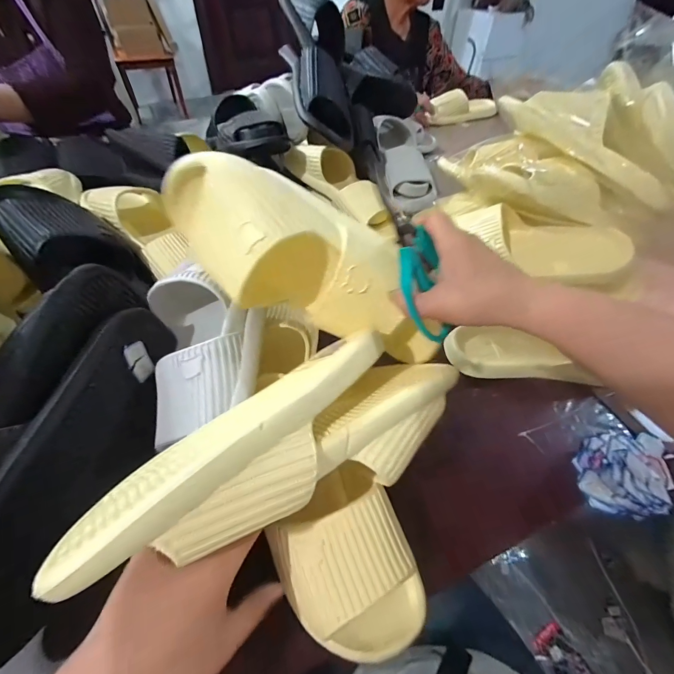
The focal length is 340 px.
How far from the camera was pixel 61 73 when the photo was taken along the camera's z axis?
73.1cm

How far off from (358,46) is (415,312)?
693 millimetres

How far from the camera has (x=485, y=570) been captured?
909 mm

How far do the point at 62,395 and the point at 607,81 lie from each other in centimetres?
67.0

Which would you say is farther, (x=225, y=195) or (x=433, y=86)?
(x=433, y=86)

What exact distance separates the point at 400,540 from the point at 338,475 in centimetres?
7.3

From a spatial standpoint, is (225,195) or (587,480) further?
(587,480)

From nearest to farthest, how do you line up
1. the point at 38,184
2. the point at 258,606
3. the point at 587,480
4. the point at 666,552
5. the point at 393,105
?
1. the point at 258,606
2. the point at 587,480
3. the point at 38,184
4. the point at 393,105
5. the point at 666,552

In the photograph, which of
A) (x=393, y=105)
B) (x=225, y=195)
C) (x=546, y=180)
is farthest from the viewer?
(x=393, y=105)

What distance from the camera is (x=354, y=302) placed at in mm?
301

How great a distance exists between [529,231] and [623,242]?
103 mm

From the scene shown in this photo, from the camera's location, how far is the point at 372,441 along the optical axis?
0.785 ft

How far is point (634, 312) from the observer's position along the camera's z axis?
24.5 centimetres

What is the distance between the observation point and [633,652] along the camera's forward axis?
0.802m

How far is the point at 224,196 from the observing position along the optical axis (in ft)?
0.887

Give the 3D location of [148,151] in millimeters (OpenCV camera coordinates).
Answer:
(-276, -273, 493)

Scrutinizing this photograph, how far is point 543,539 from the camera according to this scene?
36.87 inches

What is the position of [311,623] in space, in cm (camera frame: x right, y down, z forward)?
(-1.9, 21.4, 25.1)

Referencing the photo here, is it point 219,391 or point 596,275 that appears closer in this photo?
point 219,391

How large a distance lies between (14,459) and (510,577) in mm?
1118

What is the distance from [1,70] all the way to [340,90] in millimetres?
705

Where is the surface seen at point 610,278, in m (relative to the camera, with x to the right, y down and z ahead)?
(0.340, -0.072, 0.417)

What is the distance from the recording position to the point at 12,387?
26.1 cm
